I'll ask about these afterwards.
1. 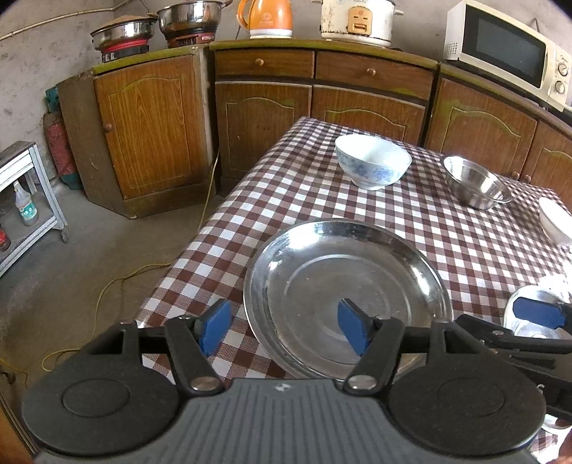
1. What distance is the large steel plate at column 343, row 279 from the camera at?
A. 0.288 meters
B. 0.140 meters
A. 0.288 meters
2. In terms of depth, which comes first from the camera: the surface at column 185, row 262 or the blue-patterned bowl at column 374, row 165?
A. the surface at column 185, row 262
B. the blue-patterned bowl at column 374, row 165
A. the surface at column 185, row 262
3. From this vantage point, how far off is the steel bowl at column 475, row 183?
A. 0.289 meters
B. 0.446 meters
B. 0.446 meters
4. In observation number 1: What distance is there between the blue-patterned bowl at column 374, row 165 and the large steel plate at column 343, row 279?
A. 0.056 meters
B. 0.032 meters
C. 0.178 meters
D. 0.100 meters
C. 0.178 meters
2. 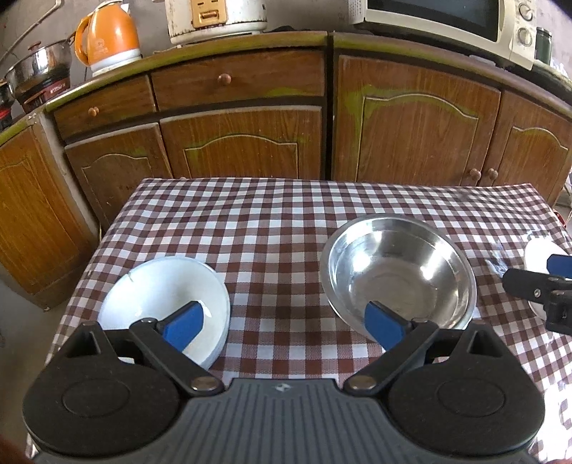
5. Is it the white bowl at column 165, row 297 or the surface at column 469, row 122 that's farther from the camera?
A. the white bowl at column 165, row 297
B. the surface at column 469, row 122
B. the surface at column 469, row 122
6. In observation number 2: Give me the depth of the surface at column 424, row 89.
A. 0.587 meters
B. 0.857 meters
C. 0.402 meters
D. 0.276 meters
C. 0.402 meters
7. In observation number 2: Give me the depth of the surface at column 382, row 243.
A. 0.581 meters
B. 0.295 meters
B. 0.295 meters
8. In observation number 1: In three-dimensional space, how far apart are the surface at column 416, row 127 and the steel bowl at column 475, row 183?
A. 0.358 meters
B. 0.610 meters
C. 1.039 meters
A. 0.358 meters
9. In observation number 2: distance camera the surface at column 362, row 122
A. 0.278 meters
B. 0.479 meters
B. 0.479 meters
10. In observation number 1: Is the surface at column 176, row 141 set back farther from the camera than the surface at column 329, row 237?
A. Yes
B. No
A. Yes
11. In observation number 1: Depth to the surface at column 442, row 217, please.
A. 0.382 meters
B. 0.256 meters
A. 0.382 meters
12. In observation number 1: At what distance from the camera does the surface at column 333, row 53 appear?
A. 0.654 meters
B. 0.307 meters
A. 0.654 meters
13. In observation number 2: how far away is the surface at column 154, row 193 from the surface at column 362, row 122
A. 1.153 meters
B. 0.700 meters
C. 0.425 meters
C. 0.425 meters
